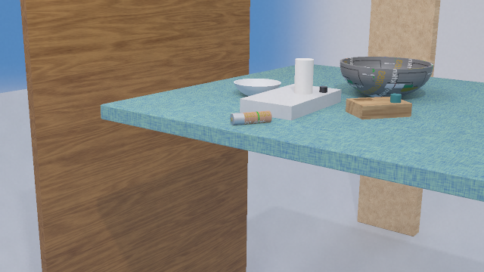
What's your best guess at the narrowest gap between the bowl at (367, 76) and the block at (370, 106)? About 56 mm
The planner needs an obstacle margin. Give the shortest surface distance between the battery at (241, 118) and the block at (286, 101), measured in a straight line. About 31 mm
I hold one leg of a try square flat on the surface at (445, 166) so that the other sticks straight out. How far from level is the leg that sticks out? About 90 degrees
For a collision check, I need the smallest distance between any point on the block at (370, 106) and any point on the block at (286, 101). About 47 mm
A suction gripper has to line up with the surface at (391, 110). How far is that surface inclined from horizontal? About 90 degrees
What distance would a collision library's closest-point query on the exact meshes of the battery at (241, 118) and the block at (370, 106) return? About 169 mm
